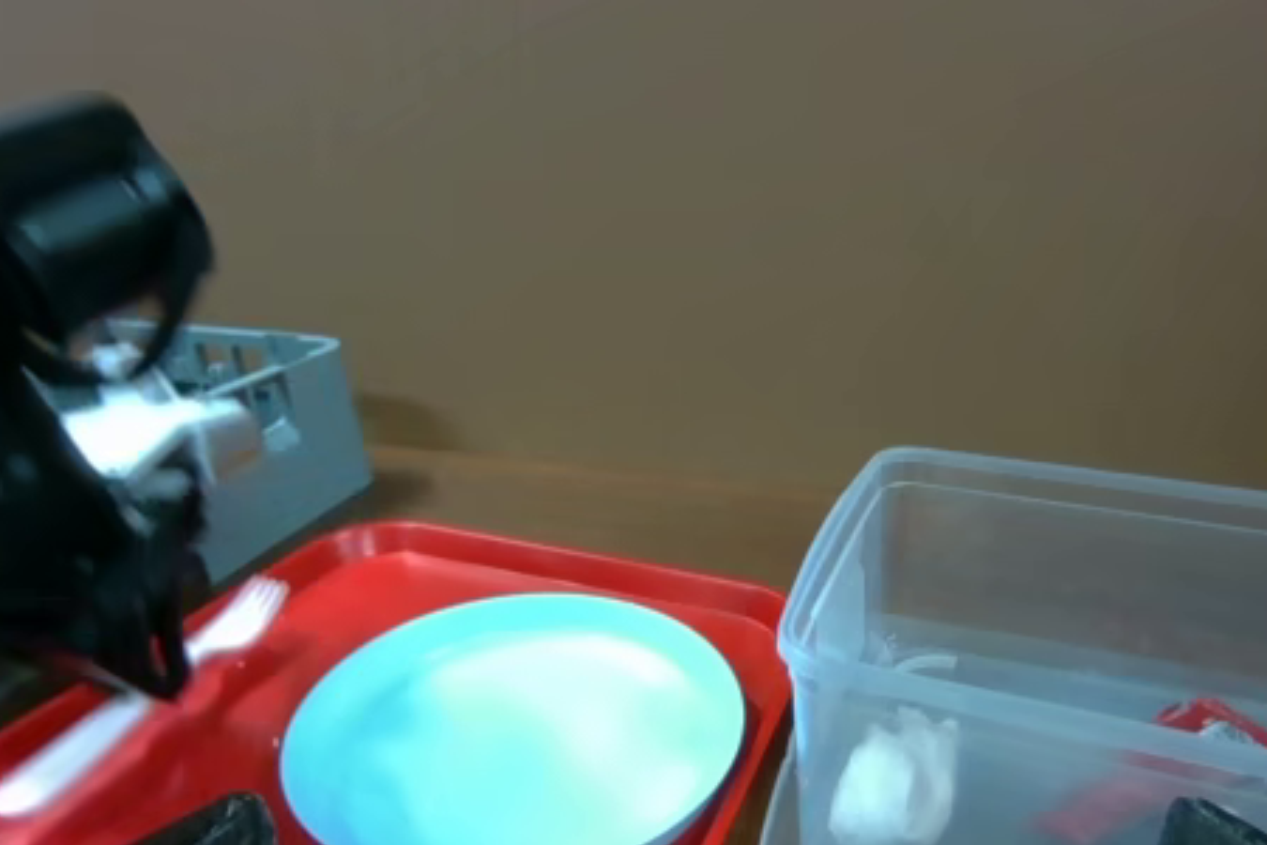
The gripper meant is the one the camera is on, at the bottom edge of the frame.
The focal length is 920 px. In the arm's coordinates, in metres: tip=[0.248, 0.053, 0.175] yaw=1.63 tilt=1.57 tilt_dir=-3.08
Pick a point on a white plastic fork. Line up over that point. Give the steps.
White plastic fork: at (52, 773)
Going straight down, the gripper lands: below the picture
Error right in the picture: about -0.267 m
Error up in the picture: about 0.212 m
Picture right, in the arm's axes = (cos(yaw), sin(yaw)) = (cos(1.63), sin(1.63)) = (-0.059, 0.998)
Picture up, in the arm's axes = (-sin(yaw), cos(yaw)) = (-0.998, -0.059)
Move = error right * picture right + error up * picture up = -0.267 * (-0.059, 0.998) + 0.212 * (-0.998, -0.059) = (-0.196, -0.279) m
Goal = tip + move = (0.248, 0.053) + (-0.196, -0.279) = (0.052, -0.226) m
Length of the move = sqrt((-0.196)^2 + (-0.279)^2) = 0.341 m
Lined up to begin with (within 0.02 m)? 0.341 >= 0.02, so no
